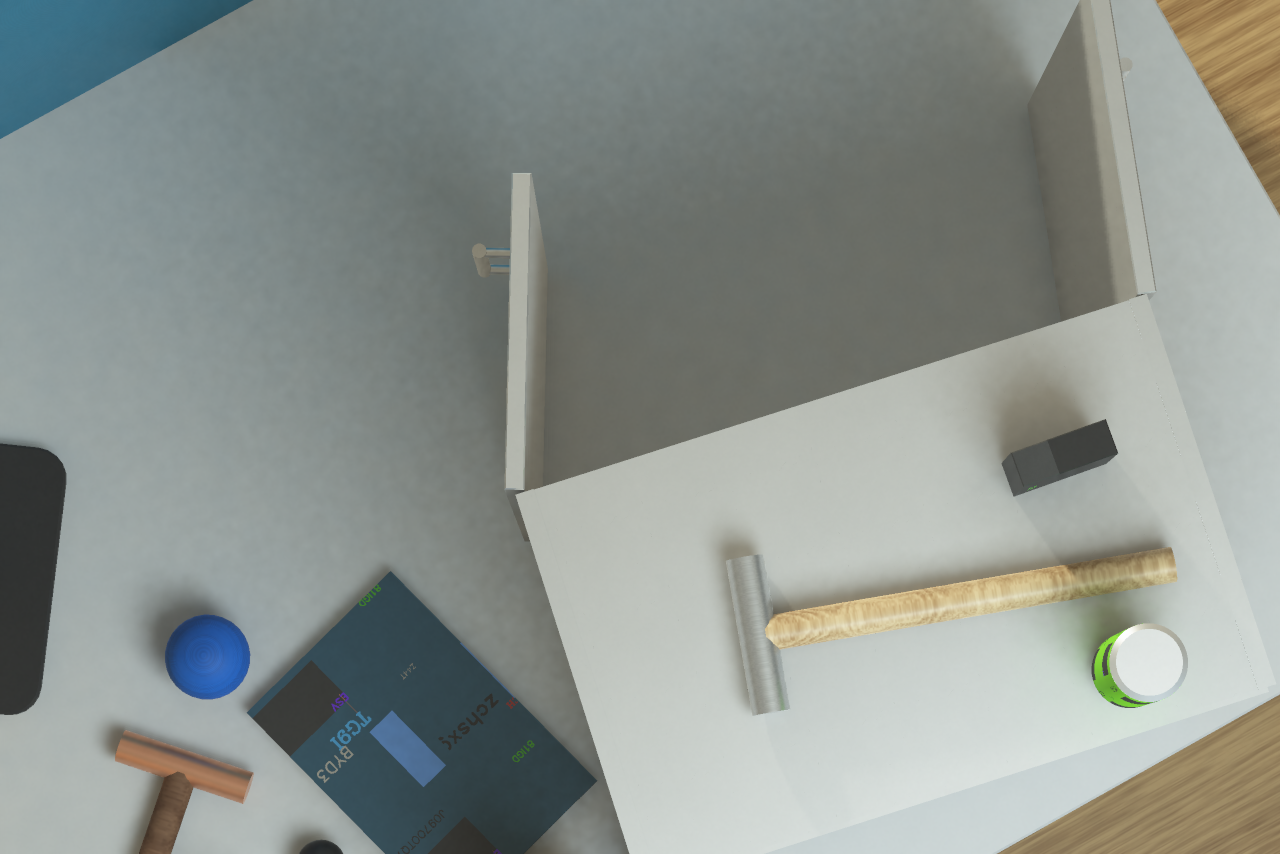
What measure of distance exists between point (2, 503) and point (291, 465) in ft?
0.78

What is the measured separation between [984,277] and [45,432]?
0.78m

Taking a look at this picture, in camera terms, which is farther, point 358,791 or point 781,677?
point 358,791

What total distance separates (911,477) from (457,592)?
632mm

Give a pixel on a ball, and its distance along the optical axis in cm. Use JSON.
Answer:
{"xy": [207, 657], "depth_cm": 367.2}

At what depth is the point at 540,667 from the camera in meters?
3.74

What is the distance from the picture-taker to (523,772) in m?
3.72

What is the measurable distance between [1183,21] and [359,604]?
4.608 feet

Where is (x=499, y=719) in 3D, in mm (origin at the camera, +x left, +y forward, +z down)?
(114, 3722, 238)

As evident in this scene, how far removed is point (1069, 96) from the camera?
347.1 cm

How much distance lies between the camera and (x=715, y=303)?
3.77 meters

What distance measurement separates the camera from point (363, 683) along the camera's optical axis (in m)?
3.73

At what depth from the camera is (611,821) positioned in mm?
3728

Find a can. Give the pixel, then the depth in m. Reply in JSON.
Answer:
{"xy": [1140, 666], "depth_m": 3.076}

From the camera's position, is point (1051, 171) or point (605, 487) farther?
point (1051, 171)

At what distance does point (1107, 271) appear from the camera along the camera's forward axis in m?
3.39

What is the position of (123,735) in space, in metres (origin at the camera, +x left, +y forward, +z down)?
(0.419, 3.712, 0.250)

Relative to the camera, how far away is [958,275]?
377.0 centimetres
